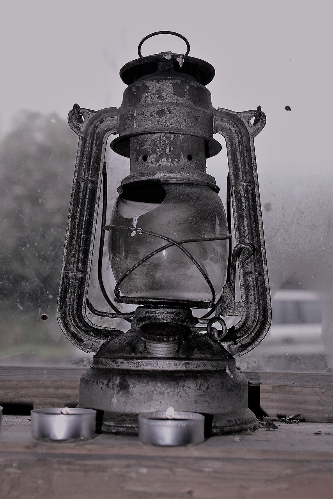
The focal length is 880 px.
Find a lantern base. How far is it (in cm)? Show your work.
Location: (167, 385)
Edge pixels: (82, 379), (247, 391)
Apparent span = sqrt((247 - 82)**2 + (391 - 379)**2) = 165 px
Real span ~ 10.1 cm
Distance = focal length * real span / apparent span = 880 * 10.1 / 165 = 53.9 cm
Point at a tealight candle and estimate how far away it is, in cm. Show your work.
Location: (171, 427)
Edge pixels: (139, 427), (204, 429)
Apparent span = sqrt((204 - 139)**2 + (429 - 427)**2) = 65 px
Real span ~ 3.6 cm
Distance = focal length * real span / apparent span = 880 * 3.6 / 65 = 48.7 cm
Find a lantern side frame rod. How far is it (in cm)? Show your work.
Location: (246, 231)
Edge pixels: (240, 114), (250, 349)
Apparent span = sqrt((250 - 240)**2 + (349 - 114)**2) = 235 px
Real span ~ 15.9 cm
Distance = focal length * real span / apparent span = 880 * 15.9 / 235 = 59.5 cm
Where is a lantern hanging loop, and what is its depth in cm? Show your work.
Location: (163, 33)
Edge pixels: (140, 42), (188, 40)
Apparent span = sqrt((188 - 140)**2 + (42 - 40)**2) = 48 px
Real span ~ 3.2 cm
Distance = focal length * real span / apparent span = 880 * 3.2 / 48 = 58.7 cm
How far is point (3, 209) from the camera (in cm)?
73.5
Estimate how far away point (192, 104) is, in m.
0.583
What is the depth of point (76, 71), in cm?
75.0
